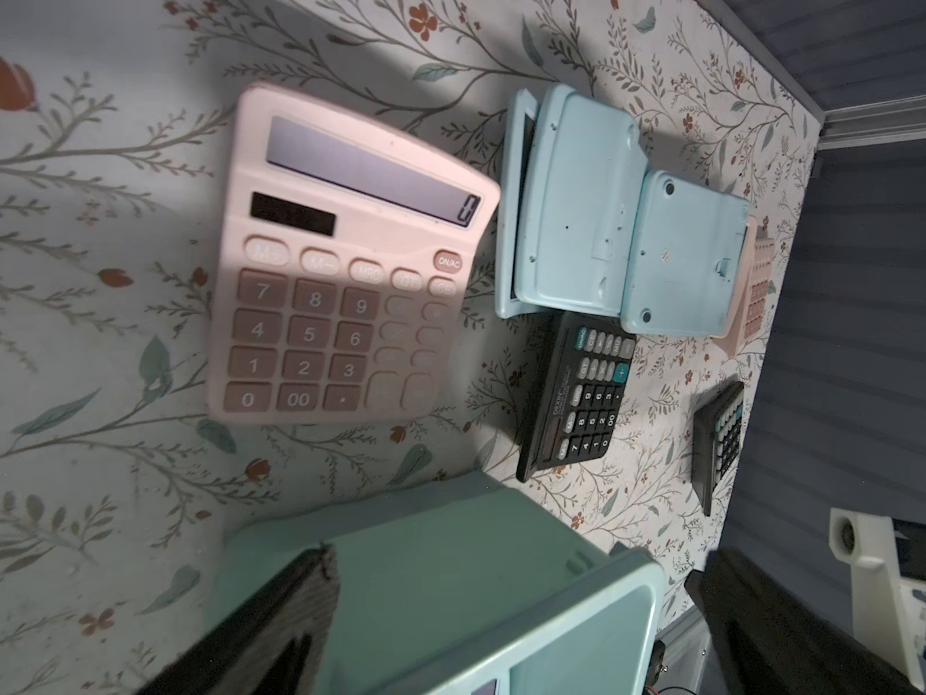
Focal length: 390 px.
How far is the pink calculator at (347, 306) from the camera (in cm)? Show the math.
Physical span ≈ 14.4 cm
Edges: (333, 421), (372, 119)
Apparent span = √((372 − 333)² + (421 − 119)²) = 305 px
Distance = focal length × physical span / apparent span = 390 × 14.4 / 305 = 18.4 cm
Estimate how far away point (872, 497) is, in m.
0.557
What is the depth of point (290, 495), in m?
0.223
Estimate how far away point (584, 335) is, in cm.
30.1
